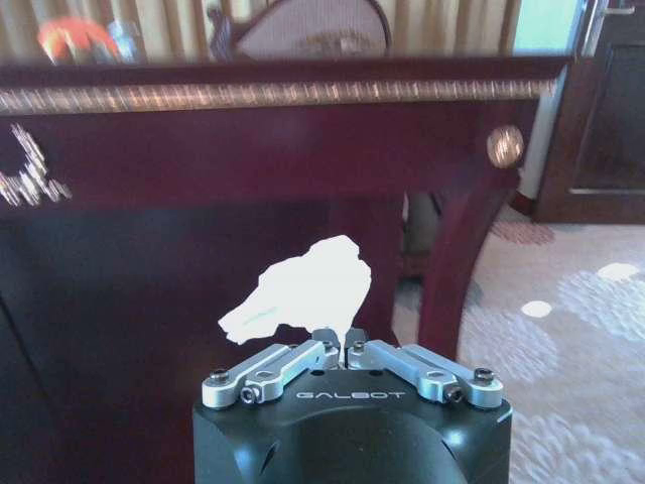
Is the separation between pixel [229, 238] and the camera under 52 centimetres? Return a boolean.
false
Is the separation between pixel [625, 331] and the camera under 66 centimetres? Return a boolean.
false
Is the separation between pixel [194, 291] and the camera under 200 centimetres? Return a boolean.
true
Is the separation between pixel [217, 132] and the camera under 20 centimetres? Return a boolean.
false
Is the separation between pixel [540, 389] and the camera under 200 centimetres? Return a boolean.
true
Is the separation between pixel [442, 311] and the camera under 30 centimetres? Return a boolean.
false
